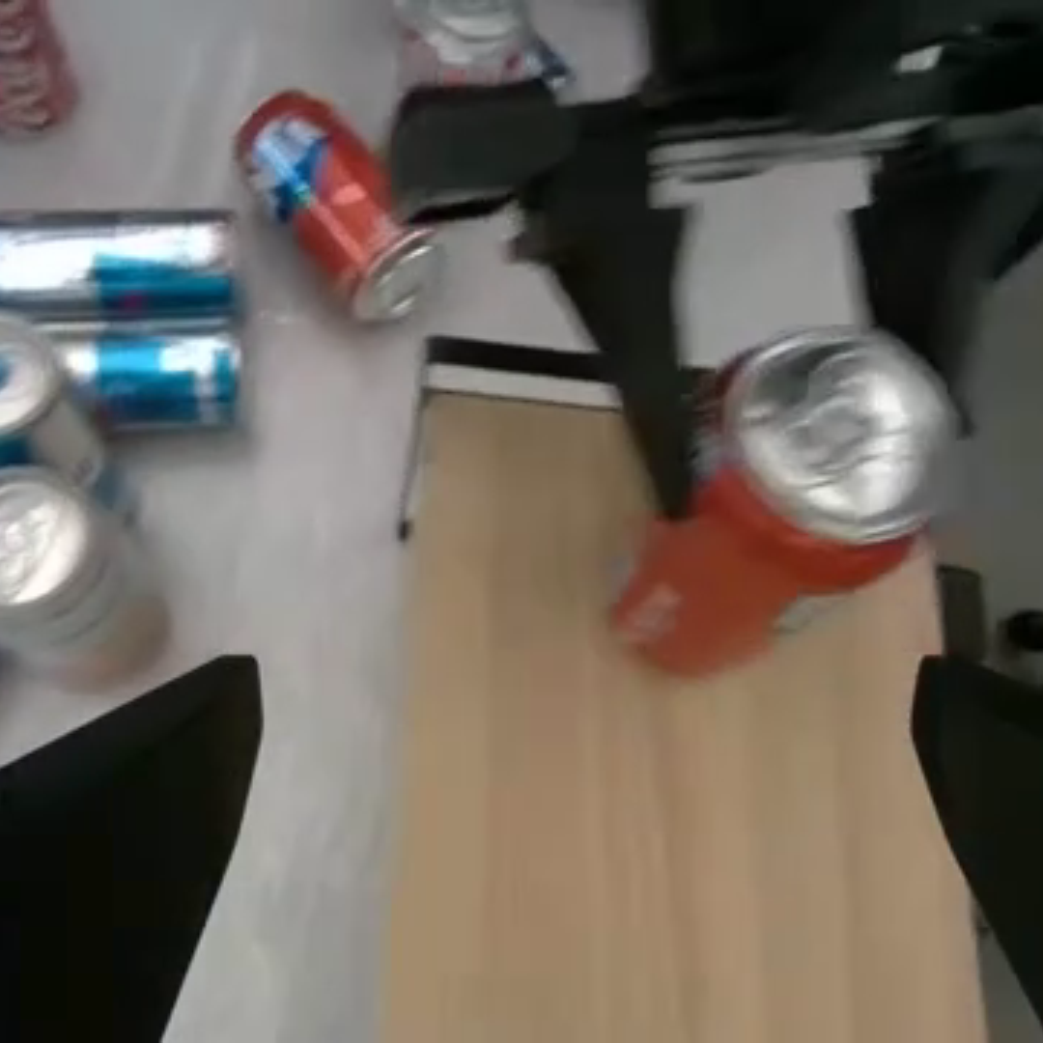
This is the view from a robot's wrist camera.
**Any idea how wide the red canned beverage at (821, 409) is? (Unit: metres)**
About 0.050 metres across.

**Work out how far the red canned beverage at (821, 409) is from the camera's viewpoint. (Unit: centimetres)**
Estimated at 21.1 centimetres.

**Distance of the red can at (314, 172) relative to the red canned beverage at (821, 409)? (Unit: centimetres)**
35.1 centimetres

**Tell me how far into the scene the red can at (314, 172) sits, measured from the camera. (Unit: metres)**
Approximately 0.479 metres.

